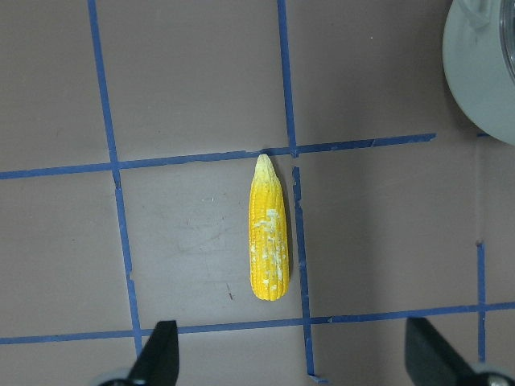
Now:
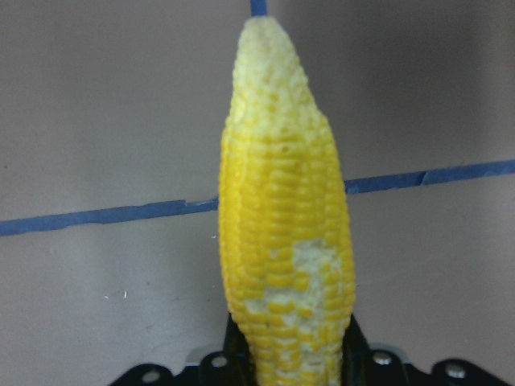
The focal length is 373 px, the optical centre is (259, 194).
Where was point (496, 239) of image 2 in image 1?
[416, 179]
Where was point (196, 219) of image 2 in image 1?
[250, 161]
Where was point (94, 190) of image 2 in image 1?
[201, 144]
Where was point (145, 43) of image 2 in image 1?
[230, 72]
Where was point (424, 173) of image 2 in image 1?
[373, 140]
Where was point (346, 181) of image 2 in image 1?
[329, 143]
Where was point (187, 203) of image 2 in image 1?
[246, 152]
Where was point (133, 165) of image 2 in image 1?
[221, 132]
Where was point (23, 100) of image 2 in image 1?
[171, 99]
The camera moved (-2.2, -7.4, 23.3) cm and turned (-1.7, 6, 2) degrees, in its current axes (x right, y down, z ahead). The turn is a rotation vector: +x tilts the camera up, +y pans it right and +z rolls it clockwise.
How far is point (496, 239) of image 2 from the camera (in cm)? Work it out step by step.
Match in image 1: (416, 179)
Lens distortion: small
With the camera's turn undone = (416, 179) rotated by (1.7, -6, -2) degrees = (371, 164)
Disparity in x = 371 - 496 = -125 px
Pixels from centre = 371 - 259 = 112 px
Depth = (focal length · move right - pixels from centre · move ahead) / disparity = (373 · (-2.2) - 112 · 23.3) / (-125) = (-820.6 - 2609.6) / (-125) = -3430.2 / (-125) = 27.4 cm
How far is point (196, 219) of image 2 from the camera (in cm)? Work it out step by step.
Match in image 1: (250, 161)
Lens distortion: small
With the camera's turn undone = (250, 161) rotated by (1.7, -6, -2) degrees = (209, 151)
Disparity in y = 151 - 219 = -68 px
Pixels from centre = 151 - 194 = -43 px
Depth = (focal length · move down - pixels from centre · move ahead) / disparity = (373 · (-7.4) - (-43) · 23.3) / (-68) = (-2760.2 - (-1001.9)) / (-68) = -1758.3 / (-68) = 25.9 cm
